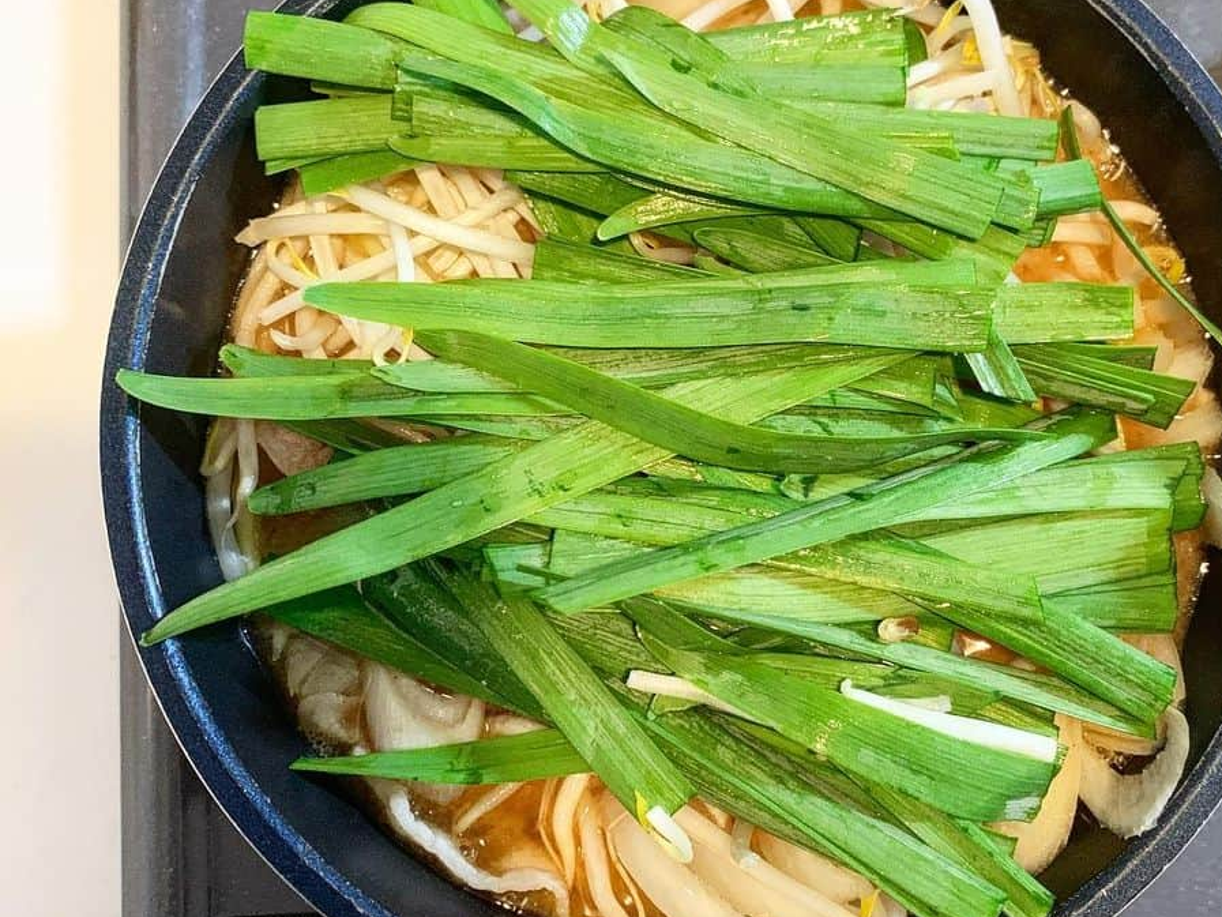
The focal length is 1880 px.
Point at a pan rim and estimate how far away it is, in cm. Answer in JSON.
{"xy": [1134, 32], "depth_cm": 34.7}
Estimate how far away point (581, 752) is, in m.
0.338
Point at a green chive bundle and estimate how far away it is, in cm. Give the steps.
Position in the image: (718, 433)
Endpoints: (251, 63), (1151, 733)
Apparent size = √((1151 − 251)² + (733 − 63)²) = 1122 px
Actual size ≈ 20.3 cm
Depth = focal length × actual size ÷ apparent size = 1880 × 20.3 ÷ 1122 = 34.0 cm
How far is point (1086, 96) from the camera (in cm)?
37.9
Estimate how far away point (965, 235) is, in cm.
34.1
